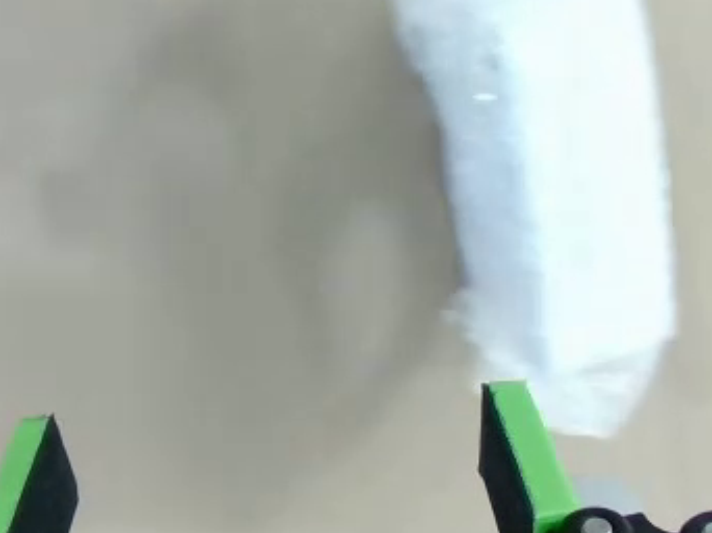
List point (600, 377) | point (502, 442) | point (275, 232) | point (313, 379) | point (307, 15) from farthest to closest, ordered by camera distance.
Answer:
point (313, 379), point (275, 232), point (307, 15), point (600, 377), point (502, 442)

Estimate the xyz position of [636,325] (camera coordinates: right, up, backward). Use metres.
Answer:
(0.096, -0.021, -0.248)

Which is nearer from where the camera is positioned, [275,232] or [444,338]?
[275,232]

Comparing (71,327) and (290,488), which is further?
(290,488)

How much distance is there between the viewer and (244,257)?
11.59 inches

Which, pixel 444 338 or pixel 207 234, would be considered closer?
pixel 207 234

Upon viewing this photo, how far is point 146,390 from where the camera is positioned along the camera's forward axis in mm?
304

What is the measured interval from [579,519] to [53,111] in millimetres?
237

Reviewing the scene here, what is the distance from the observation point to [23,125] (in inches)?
10.33

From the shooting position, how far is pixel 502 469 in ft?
0.414

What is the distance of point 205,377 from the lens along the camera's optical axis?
0.307 meters

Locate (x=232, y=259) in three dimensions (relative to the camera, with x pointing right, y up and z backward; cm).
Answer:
(-4.8, 0.3, -29.4)

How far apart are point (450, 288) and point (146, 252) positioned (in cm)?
12.5

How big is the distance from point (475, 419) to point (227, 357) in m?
0.116

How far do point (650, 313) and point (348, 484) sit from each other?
158 mm

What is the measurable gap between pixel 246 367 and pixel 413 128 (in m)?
0.118

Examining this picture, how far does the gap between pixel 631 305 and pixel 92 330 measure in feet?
0.671

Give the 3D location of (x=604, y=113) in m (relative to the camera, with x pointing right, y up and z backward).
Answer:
(0.077, 0.046, -0.222)

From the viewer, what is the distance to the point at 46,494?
0.122m

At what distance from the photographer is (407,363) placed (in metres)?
0.322

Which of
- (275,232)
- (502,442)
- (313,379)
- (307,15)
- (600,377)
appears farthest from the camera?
(313,379)

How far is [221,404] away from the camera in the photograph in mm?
312

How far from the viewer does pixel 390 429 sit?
0.331 m
